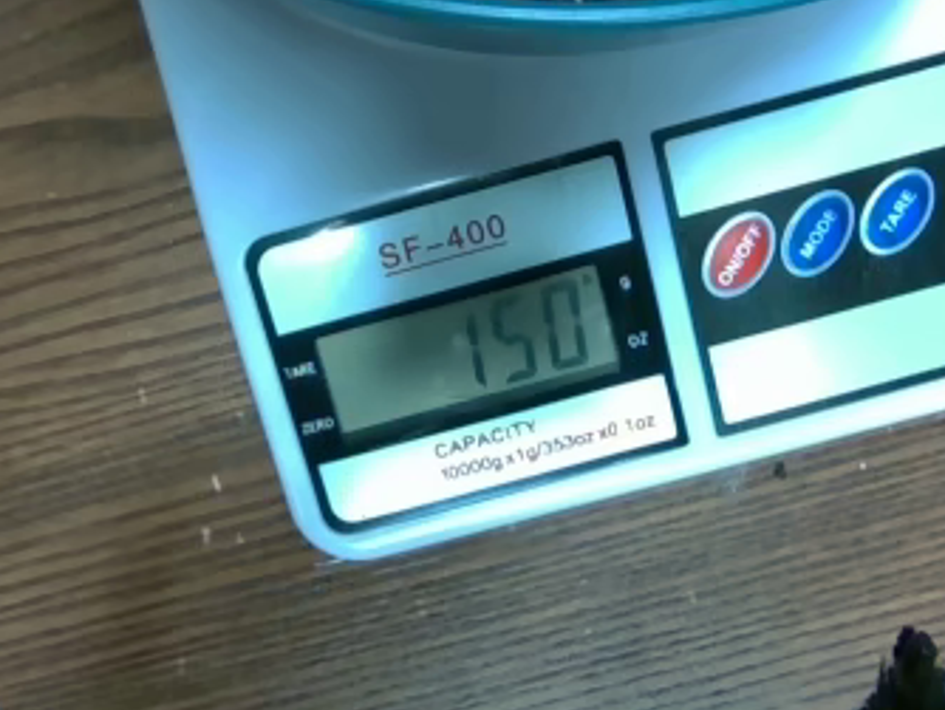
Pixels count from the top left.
**Tell me the actual length of the display at 510,340. Measure in m. Answer in a sentence.**
The estimated length of the display at 510,340 is 0.051 meters.

**How much is the width of the display at 510,340 in m? Answer in a sentence.**
A grasp on the display at 510,340 requires a jaw opening of about 0.018 meters.

